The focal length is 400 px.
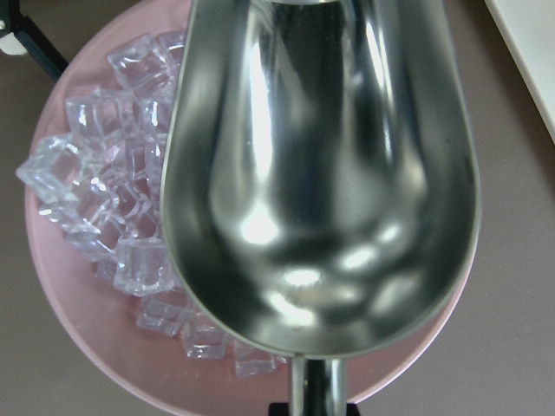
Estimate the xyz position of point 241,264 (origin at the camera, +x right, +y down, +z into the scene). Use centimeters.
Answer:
(-1.2, 1.9, 13.4)

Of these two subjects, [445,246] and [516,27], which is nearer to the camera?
[445,246]

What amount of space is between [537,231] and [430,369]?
0.119 m

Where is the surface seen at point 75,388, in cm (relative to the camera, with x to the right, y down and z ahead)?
(-13.8, 12.4, 27.2)

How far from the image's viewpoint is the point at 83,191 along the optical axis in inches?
7.59

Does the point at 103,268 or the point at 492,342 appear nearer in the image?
the point at 103,268

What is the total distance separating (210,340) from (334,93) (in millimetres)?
145

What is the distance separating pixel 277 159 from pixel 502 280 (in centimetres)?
21.3

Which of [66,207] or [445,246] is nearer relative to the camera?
[445,246]

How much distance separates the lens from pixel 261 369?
0.206m

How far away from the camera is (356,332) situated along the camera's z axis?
121 mm

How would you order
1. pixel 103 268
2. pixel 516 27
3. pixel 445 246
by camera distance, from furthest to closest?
pixel 516 27 → pixel 103 268 → pixel 445 246

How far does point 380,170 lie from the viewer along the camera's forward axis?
0.137m

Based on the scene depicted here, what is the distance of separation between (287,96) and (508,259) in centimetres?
21.7

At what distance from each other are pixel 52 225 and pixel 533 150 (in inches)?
11.70

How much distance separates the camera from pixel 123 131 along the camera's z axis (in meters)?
0.197

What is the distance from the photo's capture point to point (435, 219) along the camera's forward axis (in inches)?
5.22

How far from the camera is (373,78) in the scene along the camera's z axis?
135 mm

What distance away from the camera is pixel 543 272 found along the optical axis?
27.2cm

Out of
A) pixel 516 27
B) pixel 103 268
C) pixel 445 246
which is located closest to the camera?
pixel 445 246

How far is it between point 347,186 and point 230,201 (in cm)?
4.0

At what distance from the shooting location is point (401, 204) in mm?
135

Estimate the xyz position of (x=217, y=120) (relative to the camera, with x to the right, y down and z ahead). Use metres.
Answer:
(-0.020, -0.028, 0.131)
